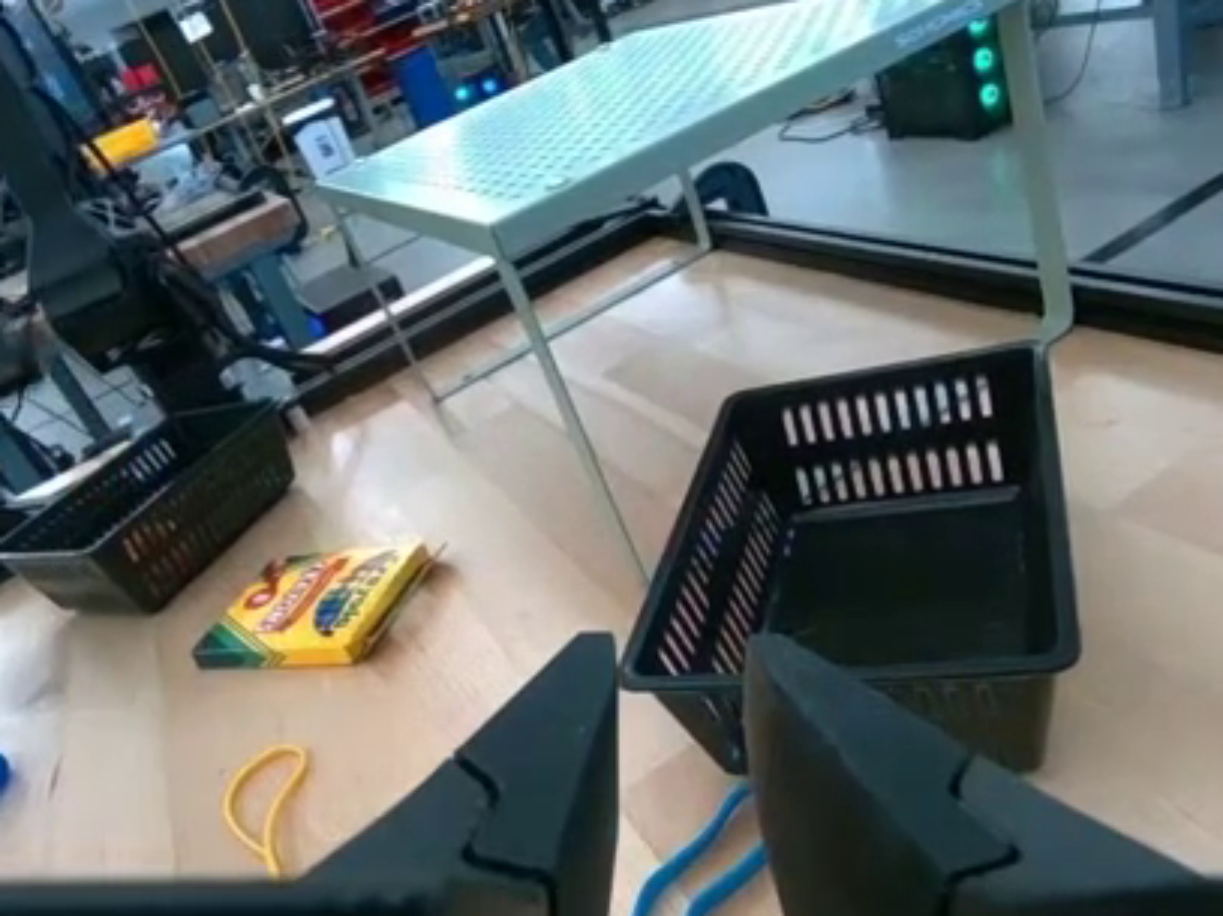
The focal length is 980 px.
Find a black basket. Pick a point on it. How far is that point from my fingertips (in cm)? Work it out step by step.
Where the fingertips would meet: pixel (694, 679), depth: about 10.9 cm
Black basket: pixel (133, 533), depth: about 51.9 cm
Ahead = object depth - fingertip depth = 51.9 - 10.9 = 41.0 cm
Right of the fingertips: about -25.9 cm
Down from the fingertips: about -0.8 cm
Straight-line distance = sqrt(ahead^2 + right^2 + down^2) = sqrt(41.0^2 + (-25.9)^2 + (-0.8)^2) = 48.5 cm
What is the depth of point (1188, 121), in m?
2.79
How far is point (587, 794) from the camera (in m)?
0.07
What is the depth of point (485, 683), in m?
0.37
